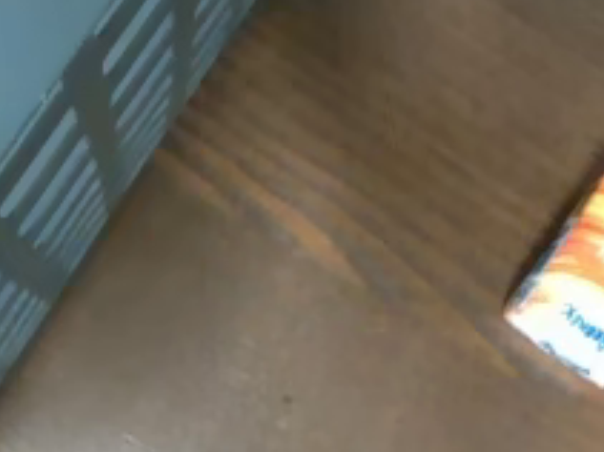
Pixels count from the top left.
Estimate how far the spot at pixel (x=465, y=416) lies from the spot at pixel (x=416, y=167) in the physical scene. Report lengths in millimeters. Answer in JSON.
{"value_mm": 107}
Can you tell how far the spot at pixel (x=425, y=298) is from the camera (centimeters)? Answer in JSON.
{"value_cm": 38.5}
